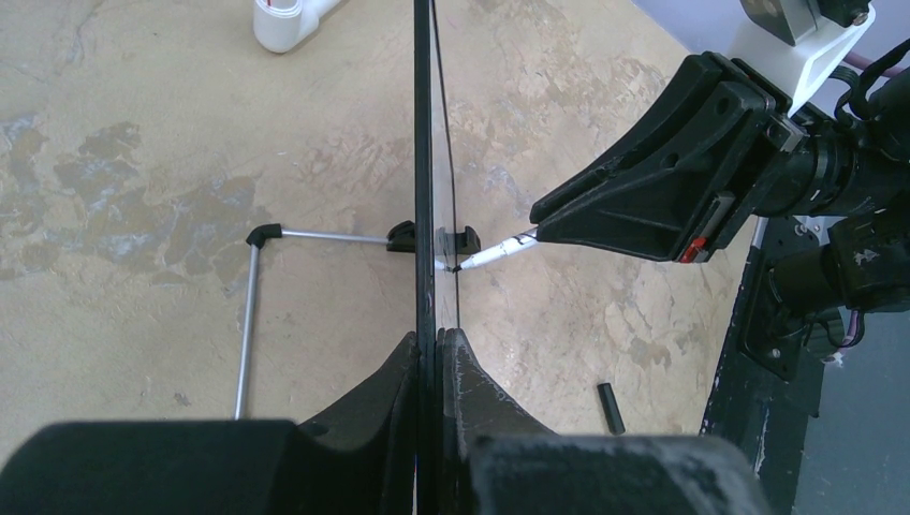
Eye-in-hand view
side offset from the jaws to the marker at 523,240 - 1.8 inches right
the marker at 523,240 along-axis distance ahead of gripper - 4.4 inches
